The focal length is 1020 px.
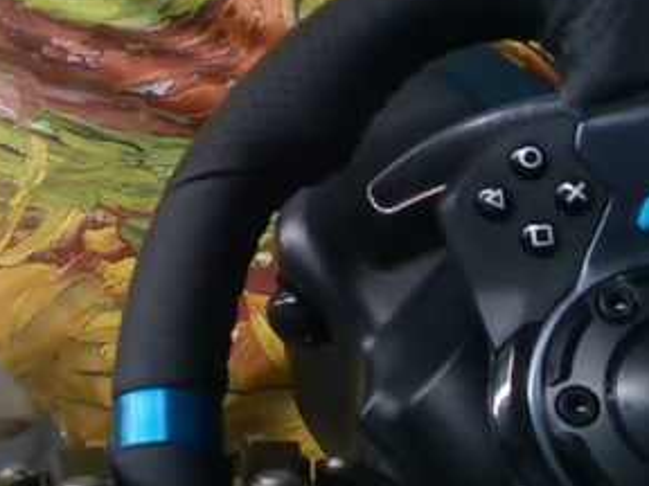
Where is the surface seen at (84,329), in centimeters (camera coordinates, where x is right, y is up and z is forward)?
(-14.4, -5.3, 60.3)

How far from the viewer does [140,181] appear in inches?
22.81

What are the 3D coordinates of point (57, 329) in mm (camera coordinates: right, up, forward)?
(-161, -53, 607)

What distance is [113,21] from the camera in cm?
55.2

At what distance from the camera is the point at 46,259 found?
2.017 ft

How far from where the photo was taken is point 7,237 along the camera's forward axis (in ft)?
2.045

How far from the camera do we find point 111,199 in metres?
0.592

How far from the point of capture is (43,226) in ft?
2.012

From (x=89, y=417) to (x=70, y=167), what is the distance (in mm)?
151

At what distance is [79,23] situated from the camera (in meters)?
0.562

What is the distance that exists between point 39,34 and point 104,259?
13.9 centimetres

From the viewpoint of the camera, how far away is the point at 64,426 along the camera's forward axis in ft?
2.050

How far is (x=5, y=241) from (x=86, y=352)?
90 millimetres

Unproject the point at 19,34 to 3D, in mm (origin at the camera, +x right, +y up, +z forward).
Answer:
(-180, 123, 582)

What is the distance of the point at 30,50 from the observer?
1.907ft
